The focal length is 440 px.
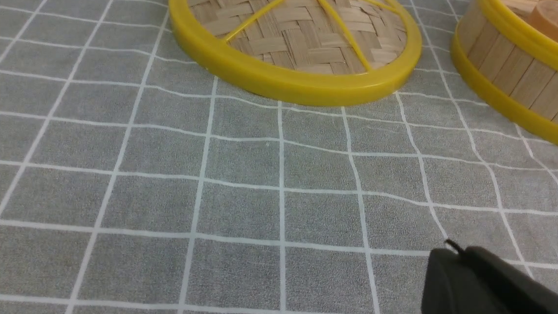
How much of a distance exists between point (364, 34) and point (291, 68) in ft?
0.268

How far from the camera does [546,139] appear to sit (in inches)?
13.85

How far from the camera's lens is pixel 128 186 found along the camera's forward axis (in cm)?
24.9

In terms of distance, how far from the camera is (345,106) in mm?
337

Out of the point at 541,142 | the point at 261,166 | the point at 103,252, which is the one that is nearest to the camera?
the point at 103,252

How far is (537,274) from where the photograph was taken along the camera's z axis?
0.833 feet

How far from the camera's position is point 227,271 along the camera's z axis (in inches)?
8.72

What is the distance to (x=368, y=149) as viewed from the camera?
1.006 feet

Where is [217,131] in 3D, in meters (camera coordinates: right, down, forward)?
(-0.041, -0.017, 0.293)

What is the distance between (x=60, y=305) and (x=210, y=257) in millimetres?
70

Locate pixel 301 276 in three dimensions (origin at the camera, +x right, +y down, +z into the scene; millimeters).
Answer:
(12, 62, 227)

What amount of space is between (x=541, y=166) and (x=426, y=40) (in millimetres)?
171

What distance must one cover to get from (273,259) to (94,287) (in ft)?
0.284

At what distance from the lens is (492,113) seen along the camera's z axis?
36.6cm

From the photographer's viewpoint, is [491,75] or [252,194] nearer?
[252,194]

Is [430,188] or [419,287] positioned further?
[430,188]

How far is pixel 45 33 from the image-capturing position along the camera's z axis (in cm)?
33.8

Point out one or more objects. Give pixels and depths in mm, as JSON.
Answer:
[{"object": "basket", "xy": [517, 75], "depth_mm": 349}, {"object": "lid", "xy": [293, 34], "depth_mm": 348}]
